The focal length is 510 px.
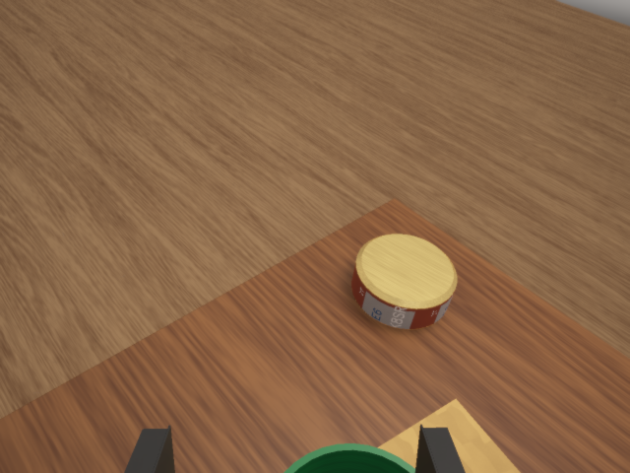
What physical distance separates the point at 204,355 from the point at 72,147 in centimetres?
198.5

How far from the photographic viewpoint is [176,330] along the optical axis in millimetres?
395

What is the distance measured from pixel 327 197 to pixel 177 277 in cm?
67.7

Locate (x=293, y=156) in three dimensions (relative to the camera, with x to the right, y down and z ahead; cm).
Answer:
(-9.1, -34.6, 218.7)

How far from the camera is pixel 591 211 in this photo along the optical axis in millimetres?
2096

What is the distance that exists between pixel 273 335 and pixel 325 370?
0.050 m

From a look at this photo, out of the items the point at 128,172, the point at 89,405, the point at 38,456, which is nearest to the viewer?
the point at 38,456

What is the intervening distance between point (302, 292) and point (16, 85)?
2536mm

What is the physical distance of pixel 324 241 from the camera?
19.06 inches

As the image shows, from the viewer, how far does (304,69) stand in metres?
2.822

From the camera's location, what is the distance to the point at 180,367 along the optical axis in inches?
14.63

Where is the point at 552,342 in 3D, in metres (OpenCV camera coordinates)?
(0.197, 0.088, 0.421)

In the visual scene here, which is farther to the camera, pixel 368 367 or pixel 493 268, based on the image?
pixel 493 268

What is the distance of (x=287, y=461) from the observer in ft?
1.078

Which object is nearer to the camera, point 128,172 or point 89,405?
point 89,405

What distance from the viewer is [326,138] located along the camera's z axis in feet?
7.601

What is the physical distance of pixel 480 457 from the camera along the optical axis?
0.342 meters

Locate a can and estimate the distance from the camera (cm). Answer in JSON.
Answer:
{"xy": [403, 281], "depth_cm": 40.8}
